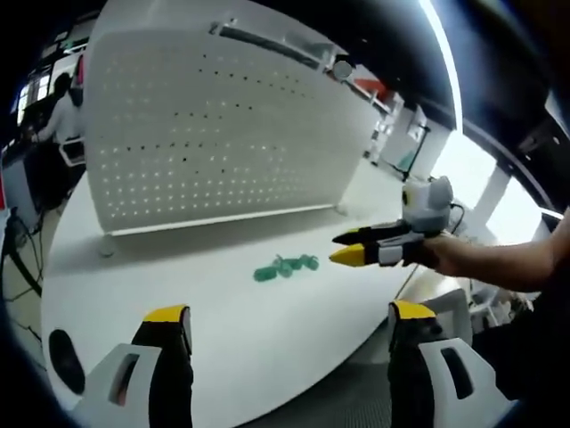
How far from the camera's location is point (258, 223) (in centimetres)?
46.4

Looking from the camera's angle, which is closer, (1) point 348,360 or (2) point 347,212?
(1) point 348,360

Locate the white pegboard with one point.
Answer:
(215,134)

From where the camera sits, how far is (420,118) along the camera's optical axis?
153.4 cm

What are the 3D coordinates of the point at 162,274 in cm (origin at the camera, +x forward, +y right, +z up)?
(26.5, -21.6, -9.7)

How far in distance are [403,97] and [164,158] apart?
5494mm

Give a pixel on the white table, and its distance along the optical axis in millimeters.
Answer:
(267, 339), 245 millimeters

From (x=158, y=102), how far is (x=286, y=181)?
0.34 m

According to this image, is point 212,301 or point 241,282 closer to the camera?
point 212,301

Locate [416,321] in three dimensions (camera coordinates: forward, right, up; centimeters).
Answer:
(6.9, 6.5, -5.2)

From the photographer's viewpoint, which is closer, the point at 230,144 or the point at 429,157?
the point at 230,144

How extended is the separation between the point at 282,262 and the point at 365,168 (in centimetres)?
137.4

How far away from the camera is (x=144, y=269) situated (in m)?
0.25

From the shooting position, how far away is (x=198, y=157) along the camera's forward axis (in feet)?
0.98

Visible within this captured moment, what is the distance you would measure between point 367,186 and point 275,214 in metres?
0.75

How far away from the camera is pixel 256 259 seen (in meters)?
0.37

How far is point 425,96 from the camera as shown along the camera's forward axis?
9.495ft

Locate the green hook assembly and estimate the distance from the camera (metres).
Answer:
(285,267), 0.375 metres

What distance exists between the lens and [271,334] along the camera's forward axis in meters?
0.25

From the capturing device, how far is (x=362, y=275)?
1.386 ft
